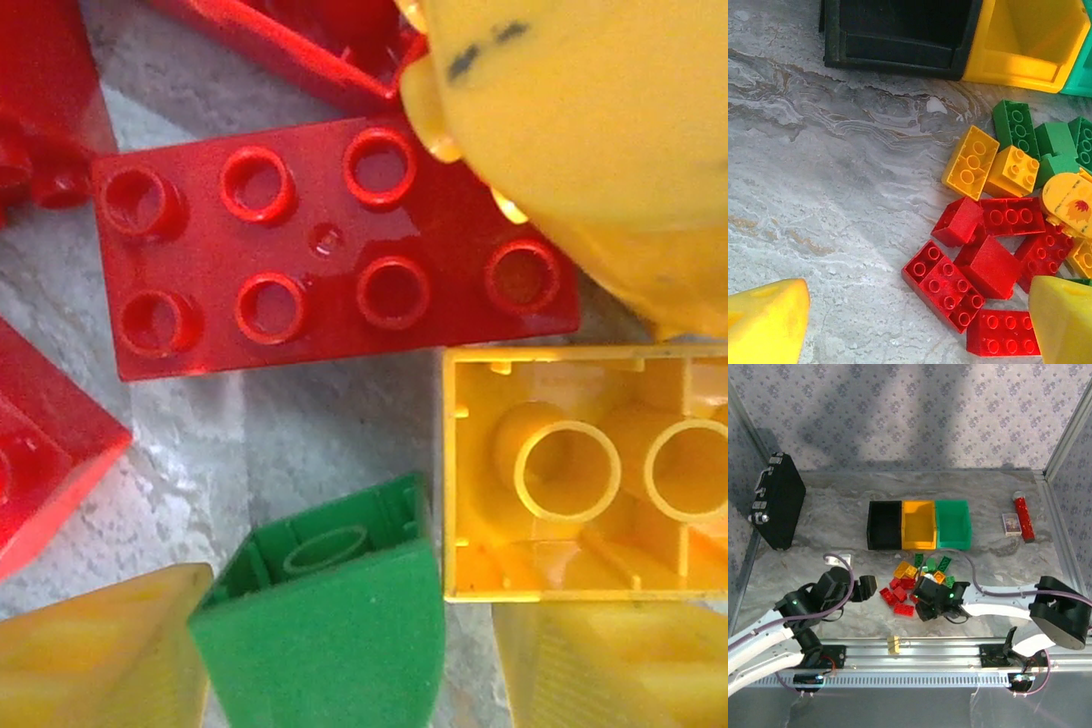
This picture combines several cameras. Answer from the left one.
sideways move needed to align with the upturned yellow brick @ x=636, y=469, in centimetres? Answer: right: 4cm
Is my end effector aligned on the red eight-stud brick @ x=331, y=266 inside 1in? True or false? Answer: false
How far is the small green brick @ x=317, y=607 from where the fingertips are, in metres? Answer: around 0.02m
